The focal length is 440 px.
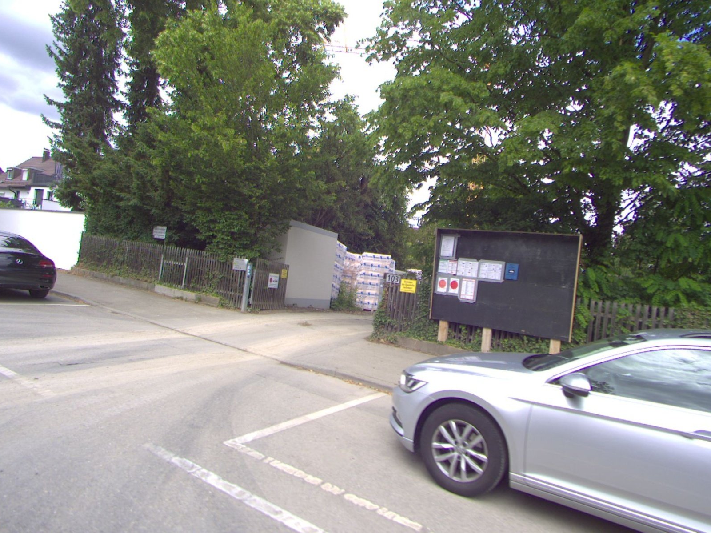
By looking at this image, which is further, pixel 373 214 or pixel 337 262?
pixel 373 214

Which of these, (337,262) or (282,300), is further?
(337,262)

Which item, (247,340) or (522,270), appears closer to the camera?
(522,270)

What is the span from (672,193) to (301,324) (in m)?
7.54

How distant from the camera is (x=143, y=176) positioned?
1326cm

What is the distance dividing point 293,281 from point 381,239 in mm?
16550

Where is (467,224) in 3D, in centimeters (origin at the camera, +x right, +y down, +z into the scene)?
(246, -89, 962)

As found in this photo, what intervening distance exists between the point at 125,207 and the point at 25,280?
4.96 m

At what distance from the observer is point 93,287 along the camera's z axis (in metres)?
13.3

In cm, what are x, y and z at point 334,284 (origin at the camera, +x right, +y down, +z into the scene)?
(-84, 71, 1789)

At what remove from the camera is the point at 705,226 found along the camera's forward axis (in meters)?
7.05

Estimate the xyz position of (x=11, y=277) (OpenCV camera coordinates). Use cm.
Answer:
(-709, 23, 921)

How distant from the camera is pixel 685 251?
273 inches

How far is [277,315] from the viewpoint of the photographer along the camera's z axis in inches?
467

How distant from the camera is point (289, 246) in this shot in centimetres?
1416

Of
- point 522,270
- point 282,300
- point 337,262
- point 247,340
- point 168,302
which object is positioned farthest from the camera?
point 337,262

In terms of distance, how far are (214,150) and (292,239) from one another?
4334mm

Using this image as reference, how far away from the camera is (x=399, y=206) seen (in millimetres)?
30864

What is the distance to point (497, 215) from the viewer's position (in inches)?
364

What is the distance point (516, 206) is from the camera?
8.99m

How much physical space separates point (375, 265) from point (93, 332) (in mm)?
13716

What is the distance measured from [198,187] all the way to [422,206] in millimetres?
6126

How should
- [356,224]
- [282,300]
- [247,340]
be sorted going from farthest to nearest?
[356,224], [282,300], [247,340]
